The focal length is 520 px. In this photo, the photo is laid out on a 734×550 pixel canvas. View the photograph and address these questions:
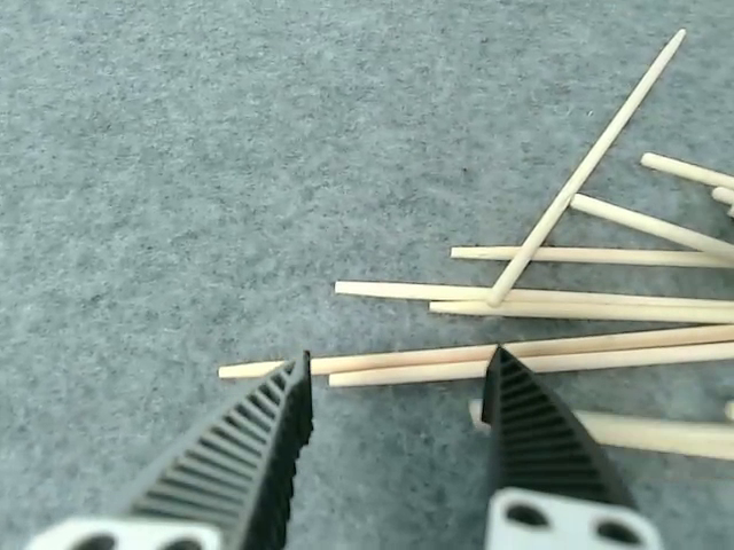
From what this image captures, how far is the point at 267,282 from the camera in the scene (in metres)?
0.207

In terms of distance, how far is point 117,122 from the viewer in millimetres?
255

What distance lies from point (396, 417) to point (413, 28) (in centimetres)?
20.3

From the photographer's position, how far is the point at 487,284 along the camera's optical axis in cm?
20.1

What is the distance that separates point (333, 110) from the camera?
0.249m

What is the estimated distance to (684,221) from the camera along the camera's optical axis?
209 millimetres

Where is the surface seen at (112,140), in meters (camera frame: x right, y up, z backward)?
(-0.121, 0.065, -0.249)

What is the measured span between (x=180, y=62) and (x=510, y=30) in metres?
0.172

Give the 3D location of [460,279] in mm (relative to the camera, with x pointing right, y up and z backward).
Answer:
(37, -2, -203)

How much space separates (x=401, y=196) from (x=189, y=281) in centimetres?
9.5

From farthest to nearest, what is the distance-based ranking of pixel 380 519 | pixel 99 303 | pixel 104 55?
pixel 104 55
pixel 99 303
pixel 380 519

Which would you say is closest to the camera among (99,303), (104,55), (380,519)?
(380,519)

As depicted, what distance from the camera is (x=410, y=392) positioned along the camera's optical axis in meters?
0.183

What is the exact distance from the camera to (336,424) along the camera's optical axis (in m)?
0.180

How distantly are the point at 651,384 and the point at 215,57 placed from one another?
0.825 ft

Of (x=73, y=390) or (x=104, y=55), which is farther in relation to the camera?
(x=104, y=55)

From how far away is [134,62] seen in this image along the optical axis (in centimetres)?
27.5

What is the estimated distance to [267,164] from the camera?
0.236 meters

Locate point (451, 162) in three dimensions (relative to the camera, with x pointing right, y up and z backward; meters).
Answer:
(0.038, 0.050, -0.230)

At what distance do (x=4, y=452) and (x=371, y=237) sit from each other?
0.507ft

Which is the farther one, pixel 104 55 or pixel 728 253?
pixel 104 55

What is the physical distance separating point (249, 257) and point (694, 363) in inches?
6.72
